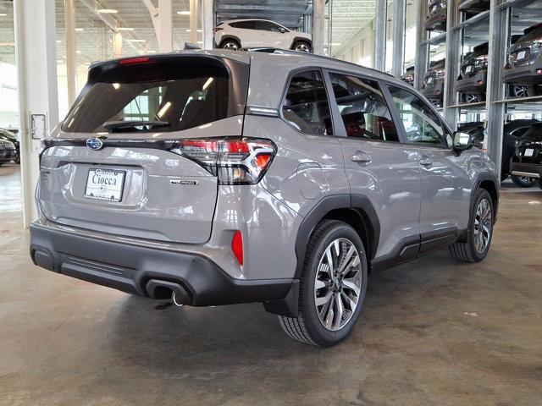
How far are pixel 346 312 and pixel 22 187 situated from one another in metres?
4.95

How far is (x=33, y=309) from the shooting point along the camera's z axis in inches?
139

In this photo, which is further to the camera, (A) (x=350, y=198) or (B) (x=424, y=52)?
(B) (x=424, y=52)

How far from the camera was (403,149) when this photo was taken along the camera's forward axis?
137 inches

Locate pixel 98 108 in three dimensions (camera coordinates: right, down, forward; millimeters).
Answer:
(-950, -520, 2861)

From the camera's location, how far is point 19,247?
214 inches

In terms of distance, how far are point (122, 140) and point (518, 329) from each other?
2.60 m

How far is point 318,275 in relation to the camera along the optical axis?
280 centimetres

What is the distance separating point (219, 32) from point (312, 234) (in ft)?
34.4

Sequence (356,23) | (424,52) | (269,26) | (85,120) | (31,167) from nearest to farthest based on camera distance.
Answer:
(85,120), (31,167), (269,26), (424,52), (356,23)

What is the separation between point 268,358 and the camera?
2.78 meters

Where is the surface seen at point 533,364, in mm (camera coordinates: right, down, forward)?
(1371, 849, 2717)

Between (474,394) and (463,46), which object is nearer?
(474,394)

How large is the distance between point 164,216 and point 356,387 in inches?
47.5

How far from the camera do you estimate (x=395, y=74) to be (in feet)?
57.3

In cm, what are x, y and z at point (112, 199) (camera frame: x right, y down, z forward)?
(-78, -2, 254)

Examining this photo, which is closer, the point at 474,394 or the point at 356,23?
the point at 474,394

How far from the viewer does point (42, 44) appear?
20.5 feet

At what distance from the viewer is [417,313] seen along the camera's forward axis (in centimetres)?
350

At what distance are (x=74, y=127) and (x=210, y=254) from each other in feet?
3.84

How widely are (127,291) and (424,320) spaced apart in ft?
6.28

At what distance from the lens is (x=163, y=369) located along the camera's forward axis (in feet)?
8.69

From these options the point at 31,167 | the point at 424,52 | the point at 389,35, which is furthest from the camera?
the point at 389,35
